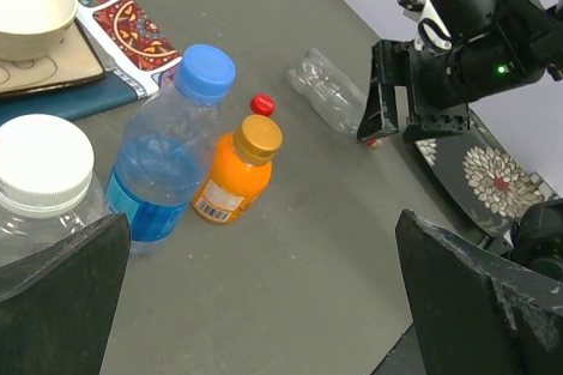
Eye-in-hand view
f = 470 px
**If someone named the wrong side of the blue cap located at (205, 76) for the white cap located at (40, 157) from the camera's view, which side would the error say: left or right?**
Right

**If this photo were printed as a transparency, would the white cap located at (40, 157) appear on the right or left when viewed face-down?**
Right

